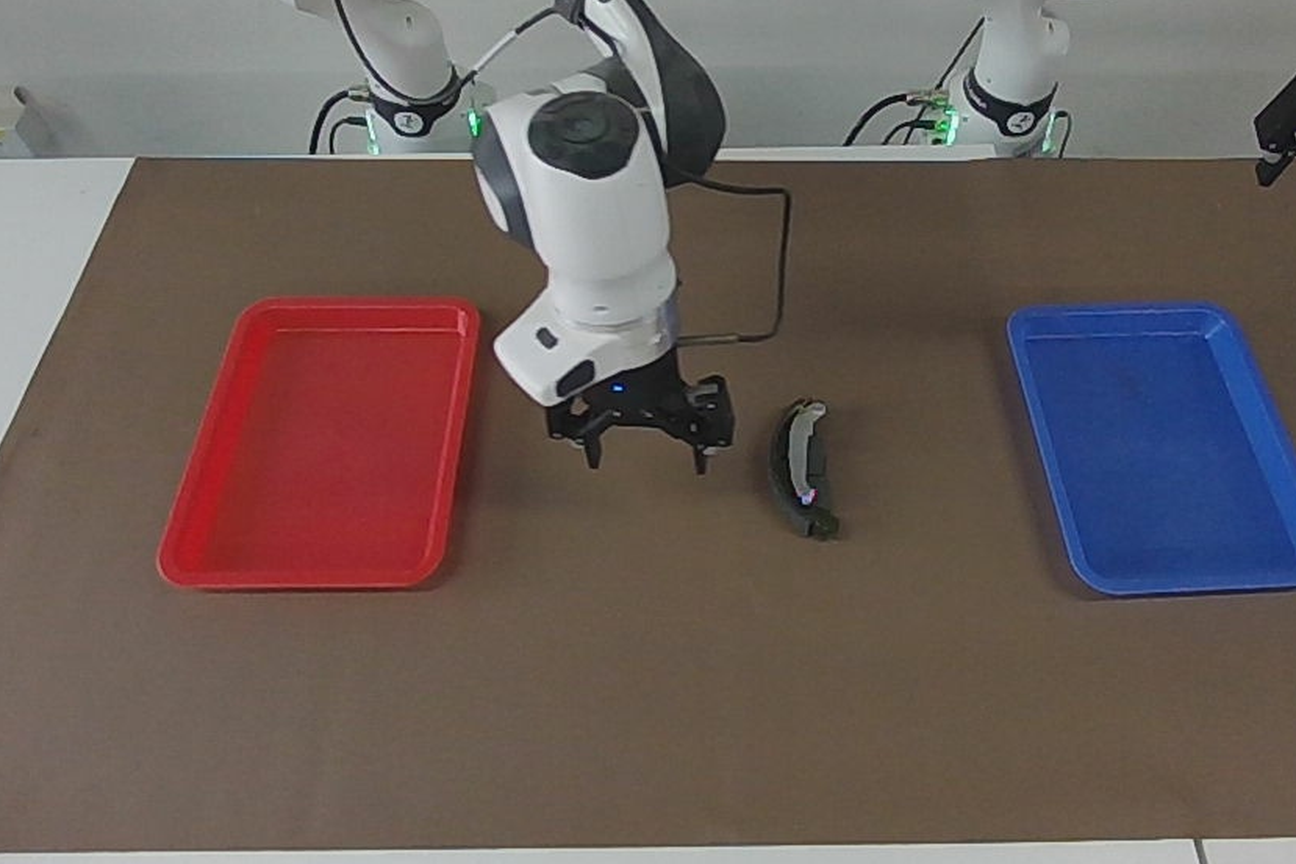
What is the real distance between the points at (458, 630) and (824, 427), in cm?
41.2
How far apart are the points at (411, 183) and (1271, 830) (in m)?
1.12
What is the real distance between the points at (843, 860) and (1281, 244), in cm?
89.7
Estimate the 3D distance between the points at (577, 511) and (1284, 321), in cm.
83.5
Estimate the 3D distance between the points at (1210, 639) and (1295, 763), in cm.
11.5
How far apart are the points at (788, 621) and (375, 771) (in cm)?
38.0
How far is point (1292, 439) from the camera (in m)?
1.00
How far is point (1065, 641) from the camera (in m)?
0.89
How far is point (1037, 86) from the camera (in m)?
1.27
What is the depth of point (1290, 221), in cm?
120.9
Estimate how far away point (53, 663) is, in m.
0.86
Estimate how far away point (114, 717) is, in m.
0.83
